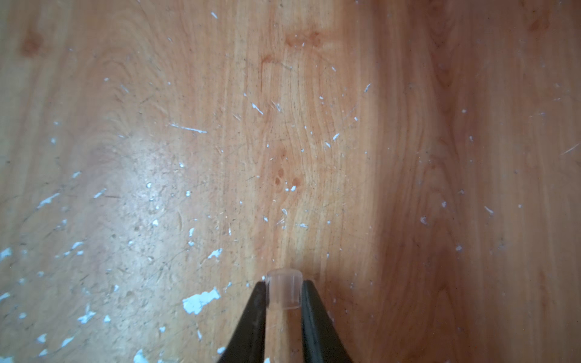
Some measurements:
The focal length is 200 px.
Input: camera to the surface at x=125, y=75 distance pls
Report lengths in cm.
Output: 12.7
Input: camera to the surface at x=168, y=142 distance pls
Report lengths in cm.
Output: 12.4
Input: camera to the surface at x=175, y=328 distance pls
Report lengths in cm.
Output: 11.2
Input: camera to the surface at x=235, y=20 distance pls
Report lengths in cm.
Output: 13.7
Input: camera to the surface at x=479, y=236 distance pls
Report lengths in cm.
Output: 13.3
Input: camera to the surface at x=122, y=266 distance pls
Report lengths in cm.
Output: 11.4
